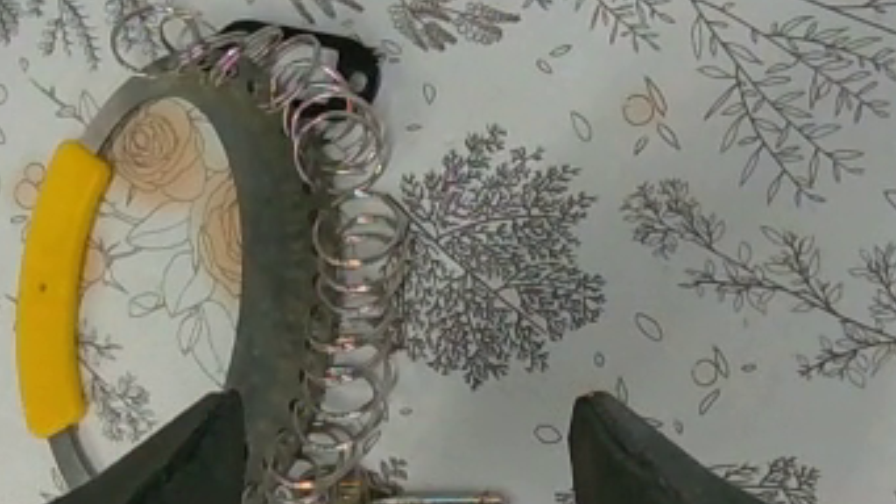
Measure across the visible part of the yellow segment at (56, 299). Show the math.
Real span ≈ 8.2 cm
Edge pixels: (40, 437), (75, 140)
Span in the image = √((75 - 40)² + (437 - 140)²) = 299 px
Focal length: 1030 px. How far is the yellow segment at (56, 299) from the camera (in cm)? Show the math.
Depth = focal length · real span / span in the image = 1030 · 8.2 / 299 = 28.2 cm
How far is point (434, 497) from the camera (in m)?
0.252
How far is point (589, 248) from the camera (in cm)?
24.8
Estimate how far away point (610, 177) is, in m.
0.248
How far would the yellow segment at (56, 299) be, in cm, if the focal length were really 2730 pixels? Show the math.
Depth = focal length · real span / span in the image = 2730 · 8.2 / 299 = 74.9 cm
